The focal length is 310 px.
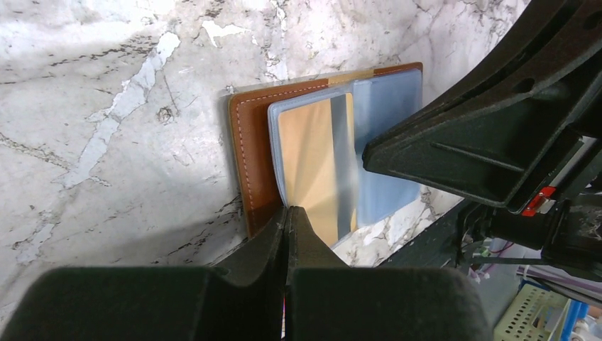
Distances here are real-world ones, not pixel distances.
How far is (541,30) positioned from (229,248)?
181 millimetres

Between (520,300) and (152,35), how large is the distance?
856 millimetres

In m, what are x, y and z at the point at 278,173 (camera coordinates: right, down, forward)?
(-0.012, 0.000, 0.141)

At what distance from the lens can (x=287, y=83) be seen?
0.490 feet

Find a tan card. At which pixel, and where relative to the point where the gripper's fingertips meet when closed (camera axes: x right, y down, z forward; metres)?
(309, 156), offset (0.010, -0.027, 0.001)

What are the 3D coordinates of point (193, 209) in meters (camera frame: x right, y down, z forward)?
(-0.047, 0.015, 0.132)

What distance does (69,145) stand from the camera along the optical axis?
98 millimetres

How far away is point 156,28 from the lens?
10.7 centimetres

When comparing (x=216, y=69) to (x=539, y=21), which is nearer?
(x=216, y=69)

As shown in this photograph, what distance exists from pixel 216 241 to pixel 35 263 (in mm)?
64

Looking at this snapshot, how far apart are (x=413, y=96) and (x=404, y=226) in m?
0.114

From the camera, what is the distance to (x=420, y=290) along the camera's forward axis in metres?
0.032

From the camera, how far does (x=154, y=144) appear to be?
4.52 inches

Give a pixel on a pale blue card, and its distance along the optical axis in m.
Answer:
(387,106), 0.187 m

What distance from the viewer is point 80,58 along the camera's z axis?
9.5 centimetres

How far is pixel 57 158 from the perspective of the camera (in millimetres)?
96

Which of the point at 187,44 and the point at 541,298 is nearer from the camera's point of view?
the point at 187,44

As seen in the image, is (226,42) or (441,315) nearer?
(441,315)

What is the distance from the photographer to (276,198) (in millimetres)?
150
